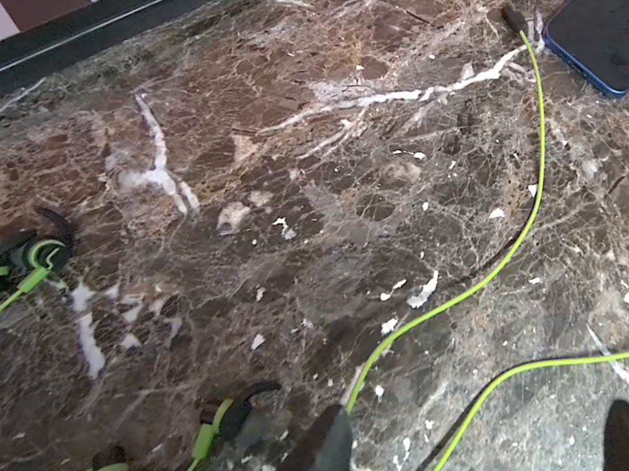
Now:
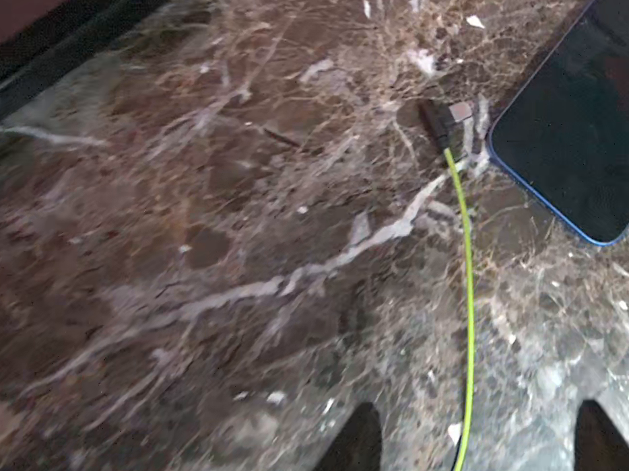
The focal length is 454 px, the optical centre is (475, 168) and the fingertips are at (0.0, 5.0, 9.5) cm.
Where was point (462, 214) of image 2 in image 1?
[534, 70]
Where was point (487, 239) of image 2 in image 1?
[546, 86]
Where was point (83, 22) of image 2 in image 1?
out of view
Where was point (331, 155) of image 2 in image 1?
[448, 30]
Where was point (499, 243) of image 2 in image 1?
[553, 90]
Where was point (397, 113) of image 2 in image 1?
[487, 13]
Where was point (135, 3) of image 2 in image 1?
out of view
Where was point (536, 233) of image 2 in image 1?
[575, 87]
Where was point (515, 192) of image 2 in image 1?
[561, 64]
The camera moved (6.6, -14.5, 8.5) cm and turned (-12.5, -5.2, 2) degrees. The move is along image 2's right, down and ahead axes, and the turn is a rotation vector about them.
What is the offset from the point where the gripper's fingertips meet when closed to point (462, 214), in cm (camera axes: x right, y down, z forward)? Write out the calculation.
Match in image 1: (534, 70)
Lens distortion: small
With the camera's turn undone = (534, 70) rotated by (12.5, 5.2, -2) degrees = (577, -46)
Shift in y = -46 - 214 = -260 px
Pixels from centre = -46 - 168 = -214 px
Depth = (focal length * move down - pixels from centre * move ahead) / shift = (454 * (-14.5) - (-214) * 8.5) / (-260) = (-6583 - (-1819)) / (-260) = -4764 / (-260) = 18.3 cm
Right of the camera ~ -0.5 cm
Down from the camera ~ 1.7 cm
From the fingertips = (right, down, depth) - fingertips = (-0.5, 1.7, 18.3) - (0.0, 5.0, 9.5) = (-0.5, -3.3, 8.8) cm
Would closing now pinch that exact spot? no
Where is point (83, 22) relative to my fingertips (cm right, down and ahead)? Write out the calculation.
Match in image 1: out of view, so can't triangulate
Estimated depth ~ 17.0 cm
Right of the camera ~ -14.7 cm
Down from the camera ~ -5.1 cm
From the fingertips = (right, down, depth) - fingertips = (-14.7, -5.1, 17.0) - (0.0, 5.0, 9.5) = (-14.7, -10.1, 7.5) cm
Would closing now pinch that exact spot? no
